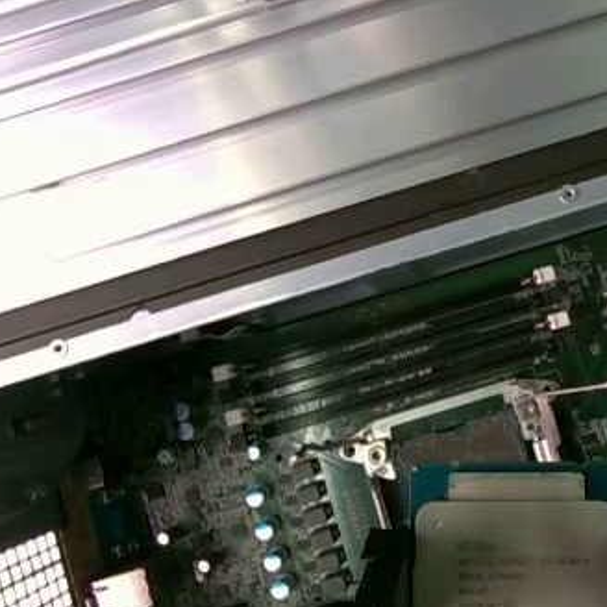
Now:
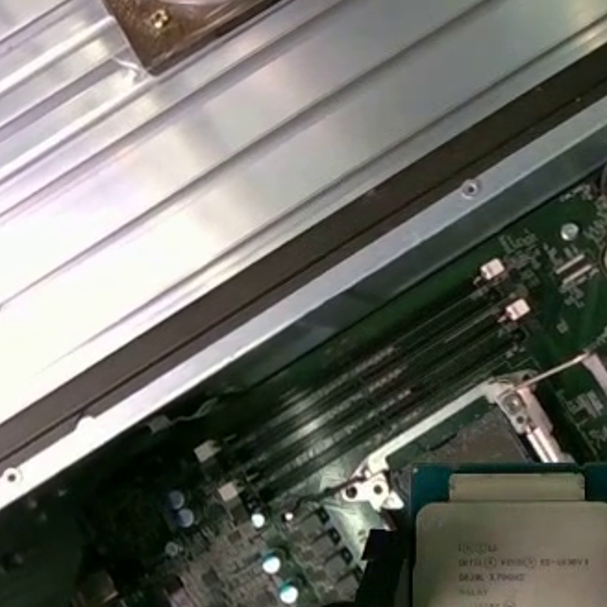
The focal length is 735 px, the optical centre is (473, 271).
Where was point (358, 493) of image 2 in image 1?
[355, 454]
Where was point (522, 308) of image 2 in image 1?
[563, 320]
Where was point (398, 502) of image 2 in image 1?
[392, 474]
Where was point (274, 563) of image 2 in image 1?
[257, 498]
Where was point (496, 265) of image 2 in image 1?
[549, 272]
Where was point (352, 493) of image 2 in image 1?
[350, 452]
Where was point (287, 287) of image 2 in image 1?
[368, 240]
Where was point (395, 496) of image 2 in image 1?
[389, 467]
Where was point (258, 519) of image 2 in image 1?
[254, 452]
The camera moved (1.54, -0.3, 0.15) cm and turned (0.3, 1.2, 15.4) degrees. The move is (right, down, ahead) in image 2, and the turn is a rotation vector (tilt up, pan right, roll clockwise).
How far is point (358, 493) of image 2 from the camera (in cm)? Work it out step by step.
In image 1: (355, 454)
Lens distortion: small
Corrected for the turn = (355, 454) rotated by (-0.3, -1.2, -15.4) degrees = (393, 486)
Parallax in x = 393 - 358 = 35 px
Pixels from centre = 393 - 473 = -80 px
Depth = (focal length * move right - pixels from centre * move ahead) / parallax = (735 * 1.54 - (-80) * 0.15) / 35 = (1131.9 - (-12)) / 35 = 1143.9 / 35 = 32.7 cm
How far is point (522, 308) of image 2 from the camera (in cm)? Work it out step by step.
In image 1: (563, 320)
Lens distortion: small
Corrected for the turn = (563, 320) rotated by (-0.3, -1.2, -15.4) degrees = (558, 300)
Parallax in x = 558 - 522 = 36 px
Pixels from centre = 558 - 473 = 85 px
Depth = (focal length * move right - pixels from centre * move ahead) / parallax = (735 * 1.54 - 85 * 0.15) / 36 = (1131.9 - 12.75) / 36 = 1119.15 / 36 = 31.1 cm
